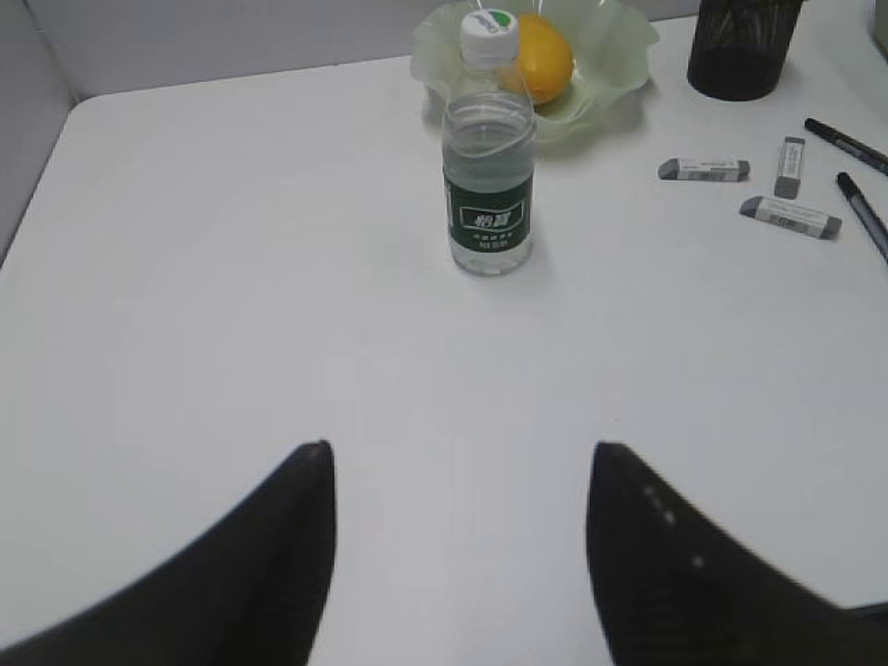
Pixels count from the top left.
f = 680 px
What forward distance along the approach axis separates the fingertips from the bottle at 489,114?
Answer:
0.315 meters.
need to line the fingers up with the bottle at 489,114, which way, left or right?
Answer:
Right.
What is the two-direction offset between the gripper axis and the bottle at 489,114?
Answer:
Right by 0.021 meters; up by 0.038 meters.
